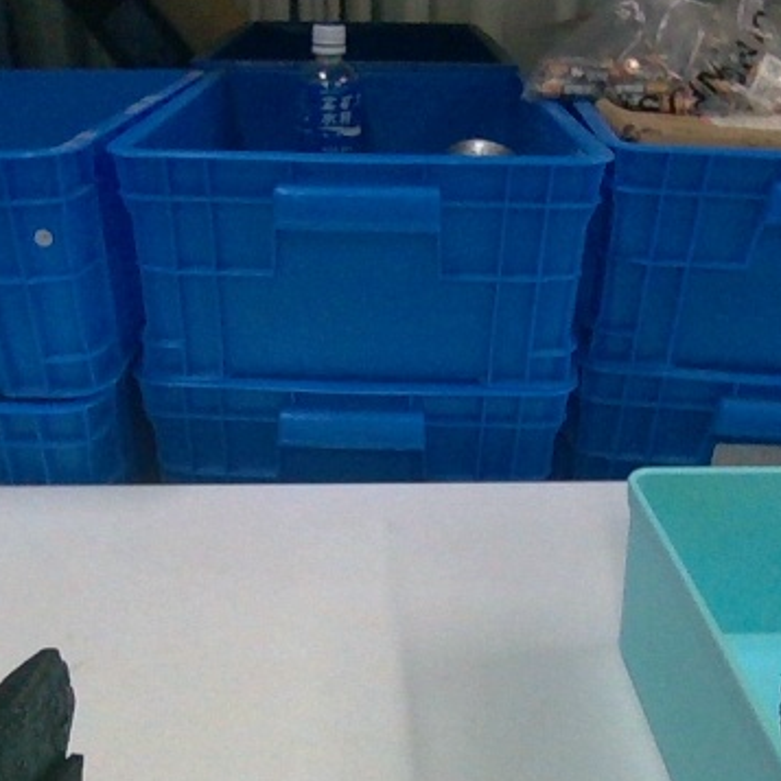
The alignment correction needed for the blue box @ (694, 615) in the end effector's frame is 4.7 inches to the right and 6.1 inches down.
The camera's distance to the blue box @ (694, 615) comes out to 13.4 inches.
